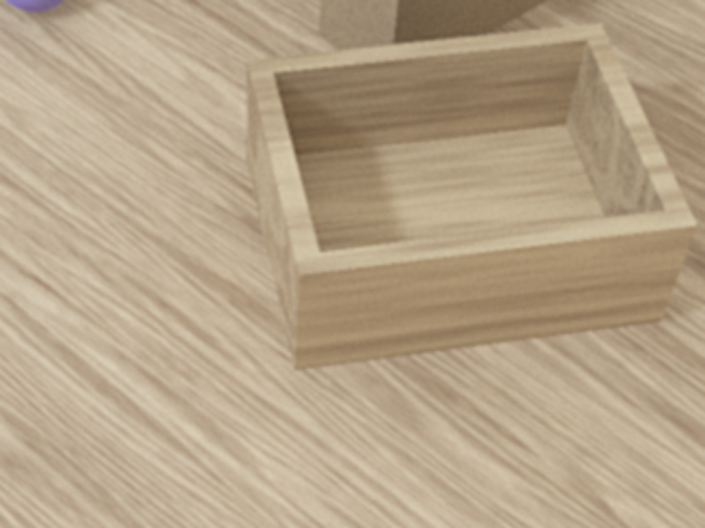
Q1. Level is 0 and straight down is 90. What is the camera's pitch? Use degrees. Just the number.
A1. 50

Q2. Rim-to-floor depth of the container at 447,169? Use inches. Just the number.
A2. 2

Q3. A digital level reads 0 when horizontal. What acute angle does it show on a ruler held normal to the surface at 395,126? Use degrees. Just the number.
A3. 0

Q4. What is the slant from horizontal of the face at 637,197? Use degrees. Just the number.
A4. 90

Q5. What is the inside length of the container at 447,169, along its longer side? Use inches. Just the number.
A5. 5

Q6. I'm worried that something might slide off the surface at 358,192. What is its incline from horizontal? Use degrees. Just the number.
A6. 0

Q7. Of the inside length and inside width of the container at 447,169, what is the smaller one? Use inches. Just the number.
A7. 4

